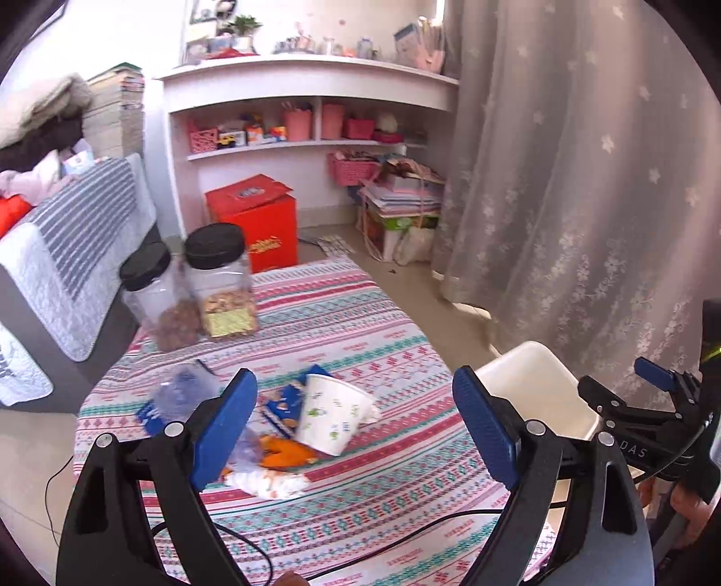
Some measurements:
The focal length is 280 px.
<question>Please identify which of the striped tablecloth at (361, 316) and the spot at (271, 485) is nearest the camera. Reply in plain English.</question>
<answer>The closer one is the spot at (271, 485).</answer>
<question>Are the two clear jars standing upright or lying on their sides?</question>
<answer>Standing upright</answer>
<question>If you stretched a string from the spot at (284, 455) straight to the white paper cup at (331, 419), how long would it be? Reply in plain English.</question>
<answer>roughly 7.8 cm</answer>
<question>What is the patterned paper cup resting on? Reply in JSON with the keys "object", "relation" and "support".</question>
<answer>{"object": "patterned paper cup", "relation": "on", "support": "table with a patterned cloth"}</answer>
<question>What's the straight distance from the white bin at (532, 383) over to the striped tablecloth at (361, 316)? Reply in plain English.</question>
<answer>Roughly 39.2 cm in a straight line.</answer>
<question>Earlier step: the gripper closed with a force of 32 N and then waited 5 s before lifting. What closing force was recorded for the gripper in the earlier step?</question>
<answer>The gripper closed with a force of 32 N.</answer>
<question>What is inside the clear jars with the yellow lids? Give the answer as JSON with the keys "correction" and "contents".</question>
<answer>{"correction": "The jar lids are black, not yellow.", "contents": "small brownish pieces that look like dry food"}</answer>
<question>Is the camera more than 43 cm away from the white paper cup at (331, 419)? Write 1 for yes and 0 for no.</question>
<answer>0</answer>
